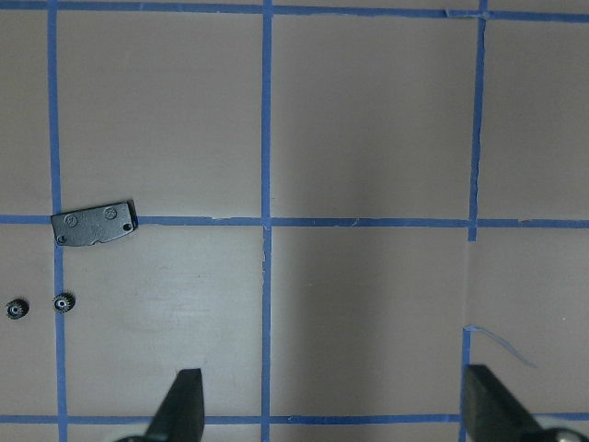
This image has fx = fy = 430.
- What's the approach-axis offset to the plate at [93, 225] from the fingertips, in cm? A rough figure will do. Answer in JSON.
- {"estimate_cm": 32}
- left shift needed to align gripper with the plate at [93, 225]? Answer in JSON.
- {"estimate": true}
